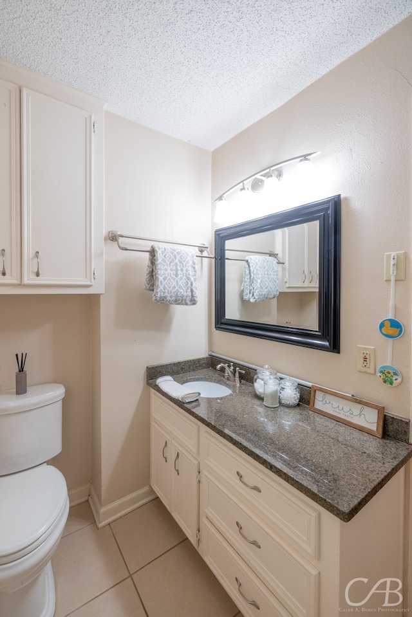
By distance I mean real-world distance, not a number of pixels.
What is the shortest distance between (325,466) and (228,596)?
931 mm

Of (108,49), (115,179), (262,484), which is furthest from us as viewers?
(115,179)

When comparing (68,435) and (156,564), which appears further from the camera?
(68,435)

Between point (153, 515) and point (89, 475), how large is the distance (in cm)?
50

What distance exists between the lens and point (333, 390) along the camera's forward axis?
3.94ft

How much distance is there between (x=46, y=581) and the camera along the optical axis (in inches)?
45.9

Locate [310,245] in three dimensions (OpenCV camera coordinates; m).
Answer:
(0.51, -0.31, 1.29)

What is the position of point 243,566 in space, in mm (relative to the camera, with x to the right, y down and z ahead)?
(139, 968, 996)

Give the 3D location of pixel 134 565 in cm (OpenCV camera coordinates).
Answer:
(-36, 129, 133)

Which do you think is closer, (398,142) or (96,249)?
(398,142)

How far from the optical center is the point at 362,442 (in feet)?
3.27

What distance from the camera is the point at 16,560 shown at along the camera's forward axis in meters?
0.92

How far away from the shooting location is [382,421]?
1.02m

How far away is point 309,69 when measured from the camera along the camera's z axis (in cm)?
121

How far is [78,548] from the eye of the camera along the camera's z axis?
1419mm

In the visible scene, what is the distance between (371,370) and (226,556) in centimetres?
96

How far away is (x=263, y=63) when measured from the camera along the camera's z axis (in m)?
1.20

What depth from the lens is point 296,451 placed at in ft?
3.05

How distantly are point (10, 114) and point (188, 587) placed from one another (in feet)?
7.60

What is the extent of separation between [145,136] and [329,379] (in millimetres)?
1747

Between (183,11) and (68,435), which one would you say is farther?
(68,435)

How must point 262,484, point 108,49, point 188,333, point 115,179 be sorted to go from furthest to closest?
1. point 188,333
2. point 115,179
3. point 108,49
4. point 262,484

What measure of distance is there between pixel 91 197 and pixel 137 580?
1905mm
